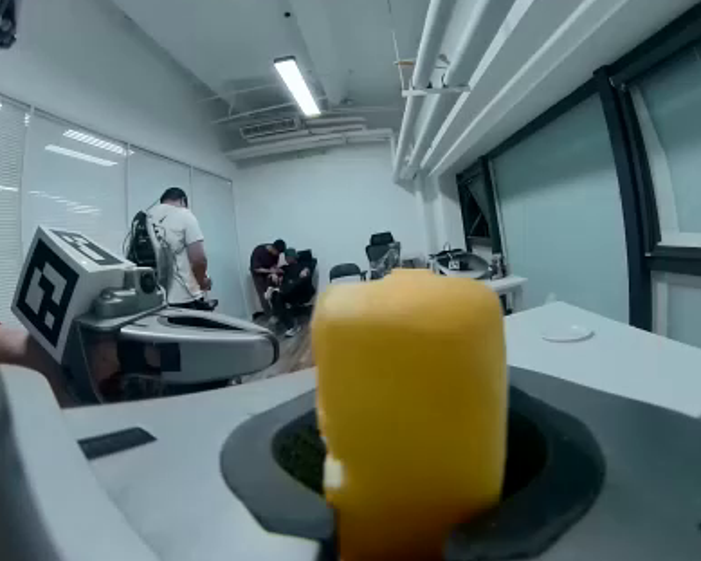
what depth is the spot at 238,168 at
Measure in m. It's about 4.491 m away.
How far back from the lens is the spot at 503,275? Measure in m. Close to 1.553 m.
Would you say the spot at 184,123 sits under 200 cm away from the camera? No.
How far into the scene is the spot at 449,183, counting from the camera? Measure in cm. 323.3 cm from the camera.
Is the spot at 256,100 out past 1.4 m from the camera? Yes.
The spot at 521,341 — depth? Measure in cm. 78.7 cm.
